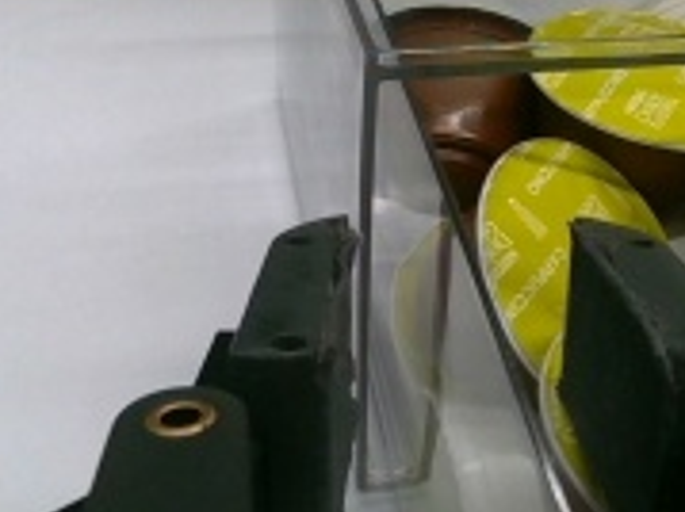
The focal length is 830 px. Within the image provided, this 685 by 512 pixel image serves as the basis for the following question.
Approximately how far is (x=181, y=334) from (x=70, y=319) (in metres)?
0.039

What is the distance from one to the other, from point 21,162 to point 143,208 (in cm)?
6.2

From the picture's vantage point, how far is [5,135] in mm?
381

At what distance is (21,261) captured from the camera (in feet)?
1.031

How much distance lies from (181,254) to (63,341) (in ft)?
0.204

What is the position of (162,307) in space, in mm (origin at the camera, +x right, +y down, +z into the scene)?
(-65, 19, 307)

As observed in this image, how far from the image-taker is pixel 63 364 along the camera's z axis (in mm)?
278

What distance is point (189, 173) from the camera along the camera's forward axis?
373 mm

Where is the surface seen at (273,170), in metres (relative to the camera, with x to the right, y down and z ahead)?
(-0.031, -0.039, 0.380)

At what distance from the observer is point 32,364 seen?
0.906 feet

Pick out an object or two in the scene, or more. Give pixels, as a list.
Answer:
- box wall [411, 284]

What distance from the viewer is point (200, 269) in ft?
1.066

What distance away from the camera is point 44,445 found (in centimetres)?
25.2

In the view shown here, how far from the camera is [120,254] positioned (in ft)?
1.073
